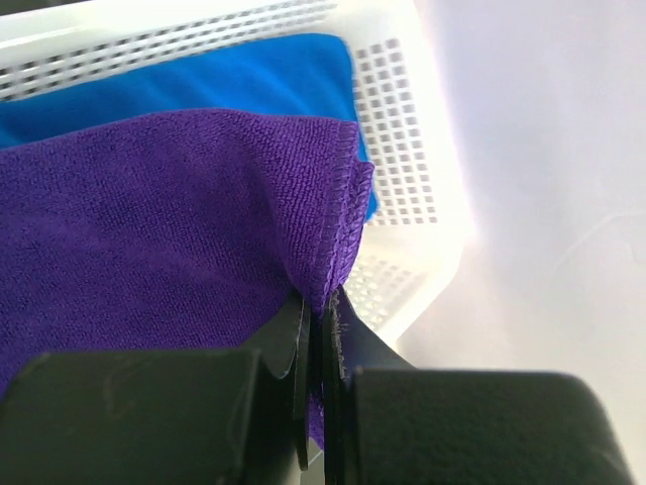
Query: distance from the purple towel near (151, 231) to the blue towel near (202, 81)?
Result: My estimate is 0.131 metres.
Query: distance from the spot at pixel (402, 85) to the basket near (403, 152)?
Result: My estimate is 0.057 metres.
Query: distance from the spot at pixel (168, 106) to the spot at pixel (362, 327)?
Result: My estimate is 0.194 metres.
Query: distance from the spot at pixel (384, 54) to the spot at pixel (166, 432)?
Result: My estimate is 0.337 metres.
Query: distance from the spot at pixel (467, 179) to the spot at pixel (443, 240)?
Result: My estimate is 0.061 metres.
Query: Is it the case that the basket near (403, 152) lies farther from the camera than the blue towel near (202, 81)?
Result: Yes.
